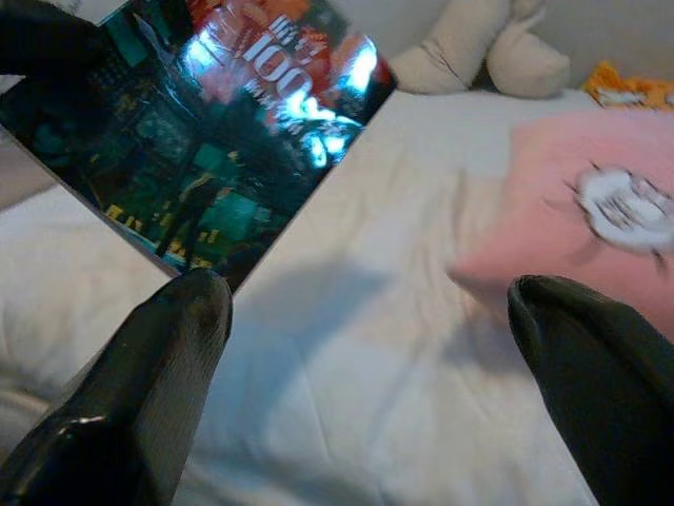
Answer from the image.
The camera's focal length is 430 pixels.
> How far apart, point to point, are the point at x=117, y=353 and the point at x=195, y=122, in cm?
Best guess: 20.0 centimetres.
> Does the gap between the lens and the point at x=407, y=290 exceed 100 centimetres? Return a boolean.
False
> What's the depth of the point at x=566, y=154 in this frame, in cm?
About 35.9 centimetres.
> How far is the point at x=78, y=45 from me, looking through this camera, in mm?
Roughly 208 millimetres from the viewpoint.
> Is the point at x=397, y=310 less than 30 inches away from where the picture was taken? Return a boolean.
True
